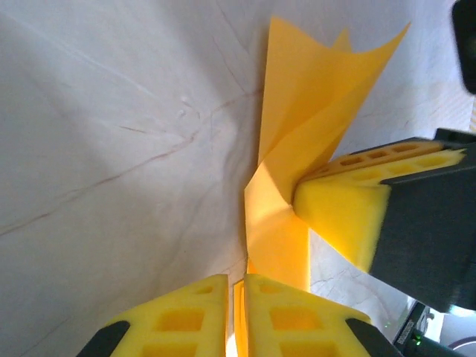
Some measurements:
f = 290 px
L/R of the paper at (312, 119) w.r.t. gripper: right
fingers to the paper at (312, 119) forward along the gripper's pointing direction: 5.5 centimetres
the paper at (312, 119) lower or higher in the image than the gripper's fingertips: higher
